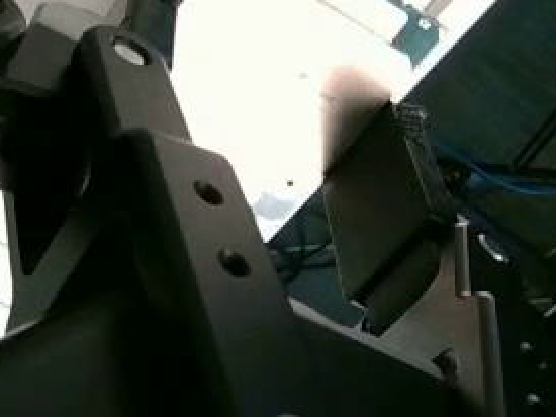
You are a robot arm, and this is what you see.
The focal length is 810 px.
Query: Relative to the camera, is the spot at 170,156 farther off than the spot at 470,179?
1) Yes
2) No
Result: 2) No
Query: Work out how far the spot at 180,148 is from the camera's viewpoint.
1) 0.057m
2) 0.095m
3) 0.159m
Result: 2) 0.095m
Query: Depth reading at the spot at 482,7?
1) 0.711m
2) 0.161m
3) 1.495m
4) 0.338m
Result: 4) 0.338m
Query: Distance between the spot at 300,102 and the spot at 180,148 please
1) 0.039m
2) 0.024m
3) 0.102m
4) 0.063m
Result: 4) 0.063m
